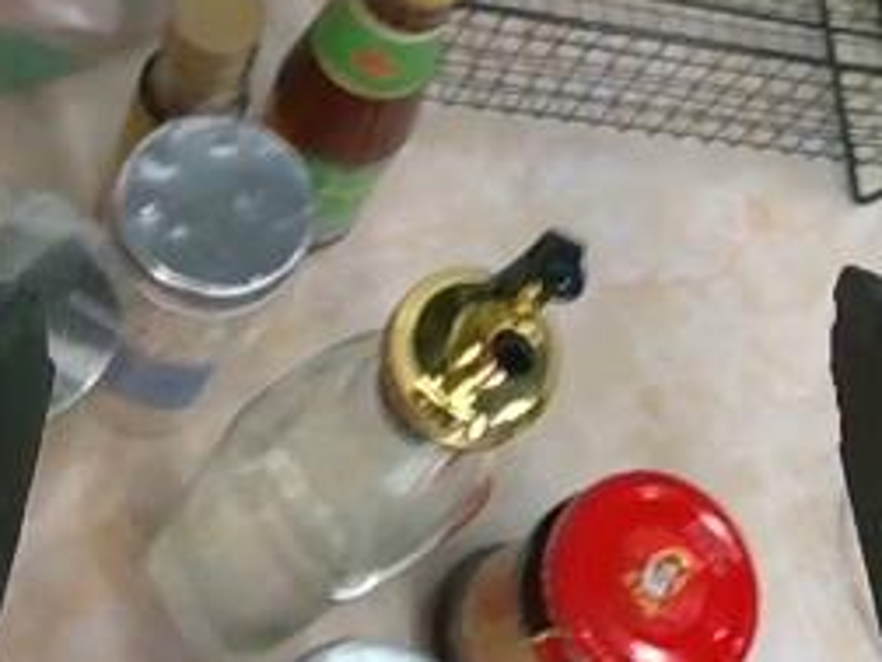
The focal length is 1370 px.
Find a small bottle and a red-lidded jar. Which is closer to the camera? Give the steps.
Small bottle: pixel (355, 78), depth ≈ 44.1 cm
Red-lidded jar: pixel (621, 607), depth ≈ 38.5 cm
Comparison: 38.5 < 44.1
Answer: red-lidded jar
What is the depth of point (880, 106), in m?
0.686
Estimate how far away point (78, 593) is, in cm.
47.1
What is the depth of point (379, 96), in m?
0.446
